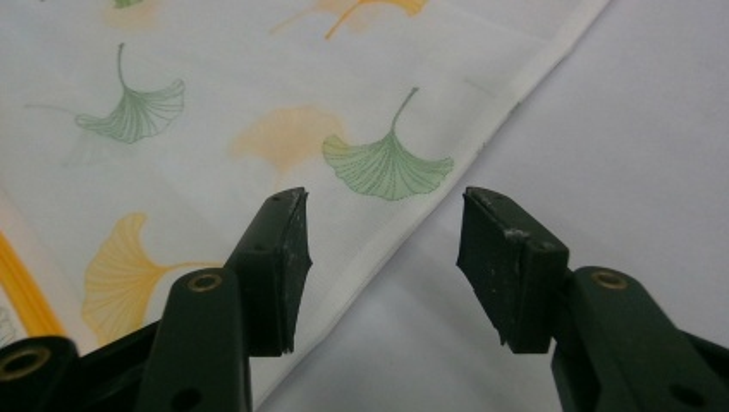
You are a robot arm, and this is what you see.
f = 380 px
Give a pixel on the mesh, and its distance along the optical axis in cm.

The camera can't see the mesh from here.

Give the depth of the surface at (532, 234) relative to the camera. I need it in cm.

~7.7 cm

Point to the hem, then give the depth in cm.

(490, 126), 16.4 cm

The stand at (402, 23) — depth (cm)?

I'd need a view that shows the stand, and this one doesn't.

